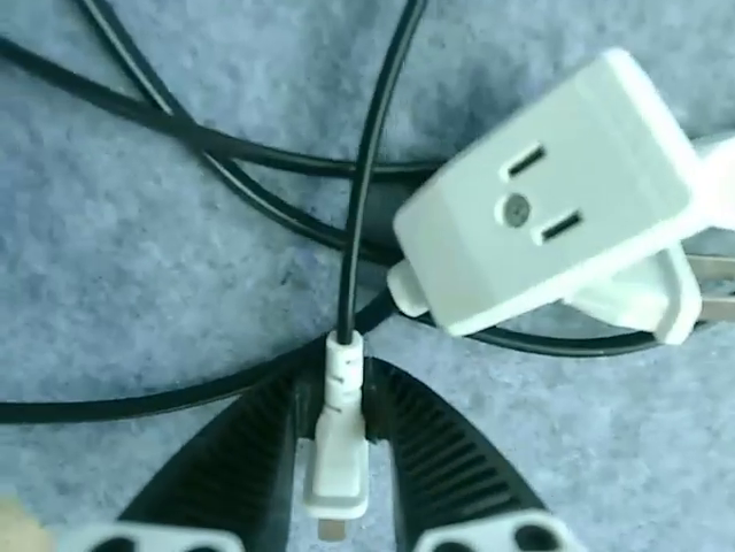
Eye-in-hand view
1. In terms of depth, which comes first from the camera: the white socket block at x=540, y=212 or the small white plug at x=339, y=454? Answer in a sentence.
In this photo, of the white socket block at x=540, y=212 and the small white plug at x=339, y=454, the one closer to the camera is the white socket block.
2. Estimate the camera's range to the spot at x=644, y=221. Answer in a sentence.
Relative to the camera, the spot at x=644, y=221 sits at a depth of 0.076 m.
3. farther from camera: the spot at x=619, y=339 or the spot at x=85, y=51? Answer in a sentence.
Given the spot at x=619, y=339 and the spot at x=85, y=51, the farther one from the lens is the spot at x=619, y=339.
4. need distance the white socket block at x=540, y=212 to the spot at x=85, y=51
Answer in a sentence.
distance from the white socket block at x=540, y=212 to the spot at x=85, y=51 is roughly 0.090 m
